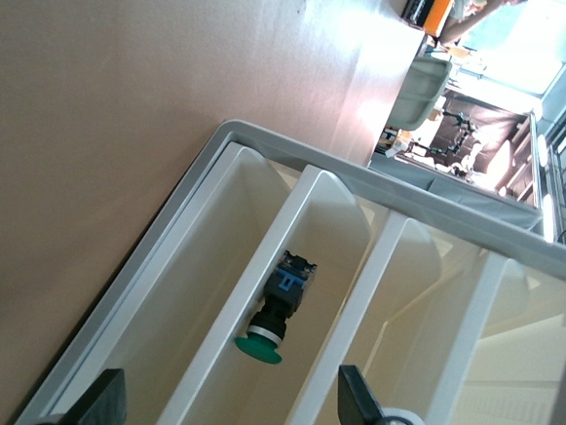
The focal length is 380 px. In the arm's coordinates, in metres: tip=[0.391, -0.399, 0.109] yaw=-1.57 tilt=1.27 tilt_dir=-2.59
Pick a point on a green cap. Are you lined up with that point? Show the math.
Green cap: at (257, 346)
Spot straight below the gripper: (43, 257)
Error right in the picture ~ 0.040 m
Error up in the picture ~ -0.110 m
Picture right, in the arm's axes = (cos(yaw), sin(yaw)) = (cos(-1.57), sin(-1.57)) = (0.001, -1.000)
Picture up, in the arm's axes = (-sin(yaw), cos(yaw)) = (1.000, 0.001)
Move = error right * picture right + error up * picture up = 0.040 * (0.001, -1.000) + (-0.110) * (1.000, 0.001) = (-0.110, -0.040) m
Target = tip + move = (0.391, -0.399) + (-0.110, -0.040) = (0.281, -0.439) m
Distance to move = sqrt((-0.110)**2 + (-0.040)**2) = 0.117 m
Lined up (within 0.02 m)? 0.117 >= 0.02, so no
